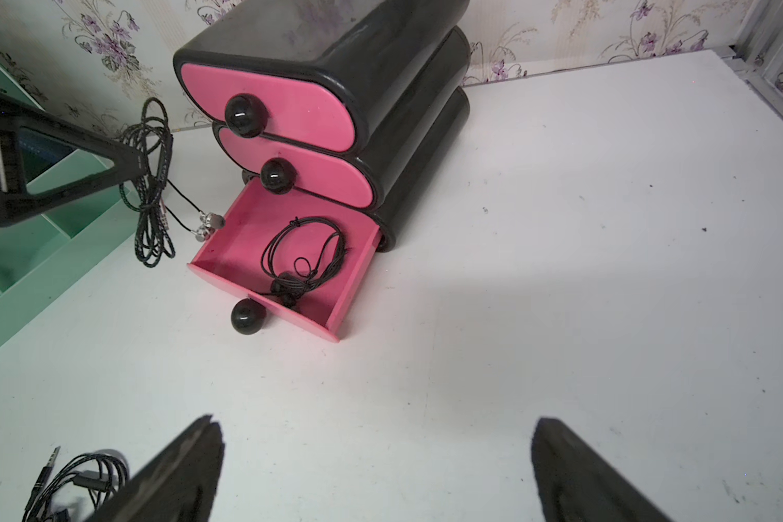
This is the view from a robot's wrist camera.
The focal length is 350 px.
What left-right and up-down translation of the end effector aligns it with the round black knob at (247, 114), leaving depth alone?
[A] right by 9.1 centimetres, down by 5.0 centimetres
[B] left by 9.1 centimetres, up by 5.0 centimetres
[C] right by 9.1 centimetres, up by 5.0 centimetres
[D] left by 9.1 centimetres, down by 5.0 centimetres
B
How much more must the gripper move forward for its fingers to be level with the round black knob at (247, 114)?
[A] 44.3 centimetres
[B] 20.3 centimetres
B
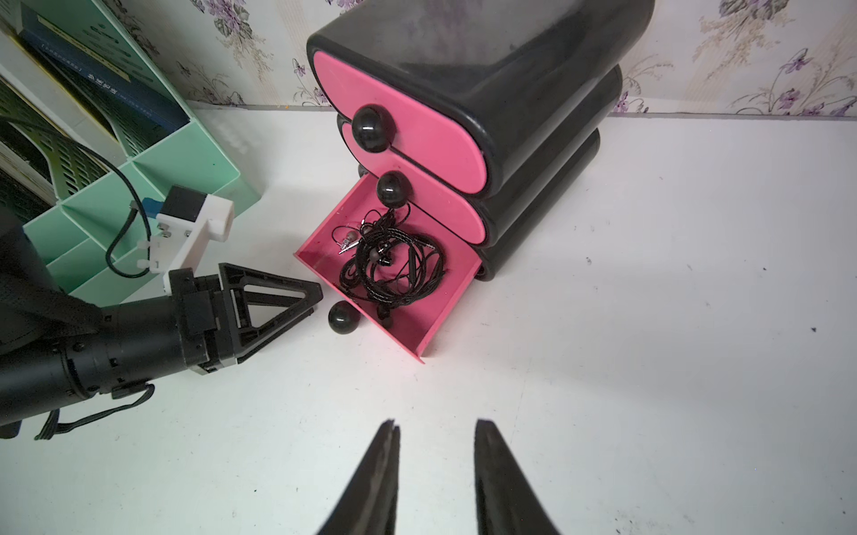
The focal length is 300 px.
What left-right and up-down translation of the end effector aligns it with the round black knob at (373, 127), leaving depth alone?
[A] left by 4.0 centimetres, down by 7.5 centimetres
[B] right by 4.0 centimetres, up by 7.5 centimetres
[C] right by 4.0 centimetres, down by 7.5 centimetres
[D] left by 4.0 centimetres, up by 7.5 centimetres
D
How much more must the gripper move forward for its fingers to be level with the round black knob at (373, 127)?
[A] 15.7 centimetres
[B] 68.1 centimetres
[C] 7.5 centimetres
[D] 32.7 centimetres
A
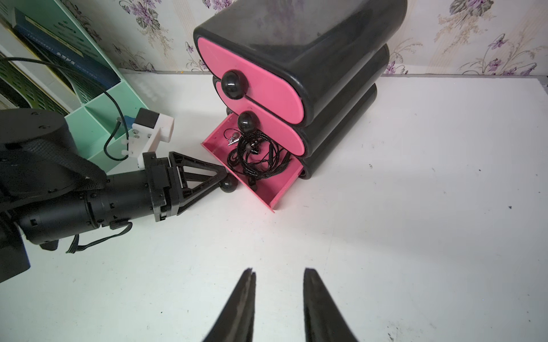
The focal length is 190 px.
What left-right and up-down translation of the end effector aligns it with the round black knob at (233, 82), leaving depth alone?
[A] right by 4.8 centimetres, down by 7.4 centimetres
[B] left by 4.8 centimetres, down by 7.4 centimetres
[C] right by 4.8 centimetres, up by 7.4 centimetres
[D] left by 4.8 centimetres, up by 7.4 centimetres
D
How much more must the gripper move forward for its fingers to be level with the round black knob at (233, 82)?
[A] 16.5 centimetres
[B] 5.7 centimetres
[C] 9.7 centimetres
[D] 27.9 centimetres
A
